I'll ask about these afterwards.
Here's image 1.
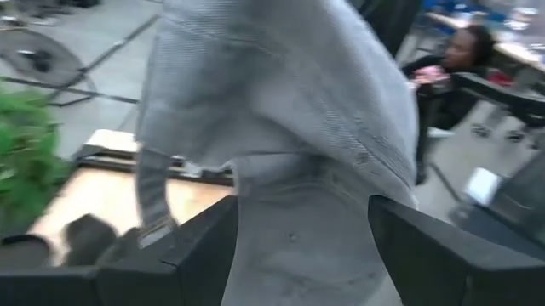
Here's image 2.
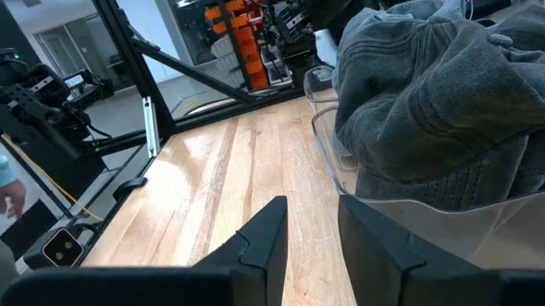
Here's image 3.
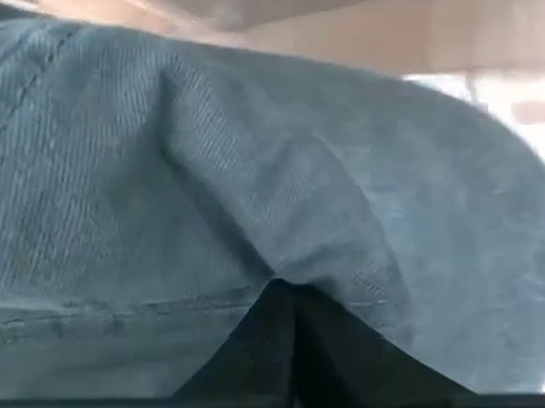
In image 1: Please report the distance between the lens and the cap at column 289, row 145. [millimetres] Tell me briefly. It's about 122 mm away.
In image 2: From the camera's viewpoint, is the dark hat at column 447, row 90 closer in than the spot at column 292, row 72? yes
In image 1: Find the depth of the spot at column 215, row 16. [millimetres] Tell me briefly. The depth is 96 mm.
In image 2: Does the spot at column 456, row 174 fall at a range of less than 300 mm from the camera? yes
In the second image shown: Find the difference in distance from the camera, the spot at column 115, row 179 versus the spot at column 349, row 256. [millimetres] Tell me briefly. 3090 mm behind.
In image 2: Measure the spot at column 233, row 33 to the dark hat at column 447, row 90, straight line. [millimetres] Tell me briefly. 2902 mm or so.
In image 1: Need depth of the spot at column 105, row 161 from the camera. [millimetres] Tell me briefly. Maybe 781 mm.
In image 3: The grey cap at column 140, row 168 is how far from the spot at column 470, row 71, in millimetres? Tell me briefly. That's roughly 115 mm.
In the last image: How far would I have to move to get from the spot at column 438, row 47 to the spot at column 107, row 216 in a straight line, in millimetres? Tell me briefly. ~124 mm
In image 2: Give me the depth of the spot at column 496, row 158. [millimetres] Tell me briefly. Roughly 160 mm.
